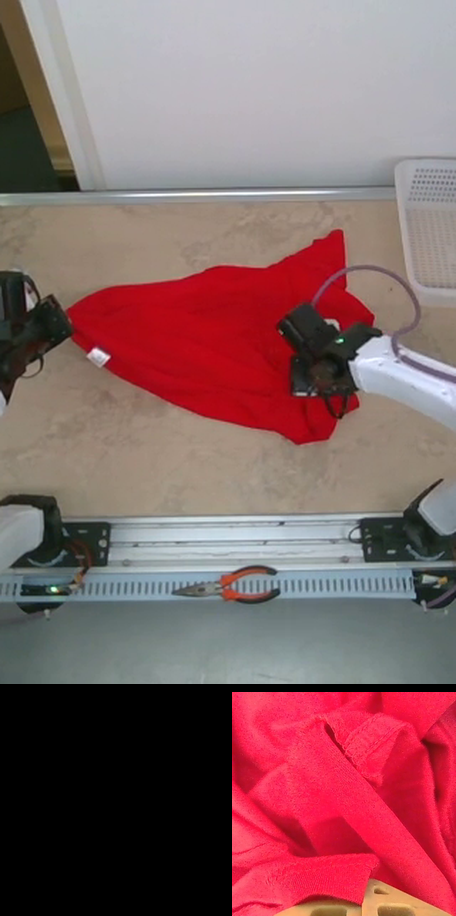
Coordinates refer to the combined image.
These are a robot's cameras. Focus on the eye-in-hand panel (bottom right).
- the t-shirt @ x=351, y=755 to point x=255, y=872 straight line (centimeters): 8.1
- distance from camera to point x=248, y=704 (centimeters): 13.5
- more remote of point x=255, y=872 and point x=366, y=785: point x=255, y=872
- point x=455, y=818-the t-shirt @ x=351, y=755 closer to camera: t-shirt @ x=351, y=755
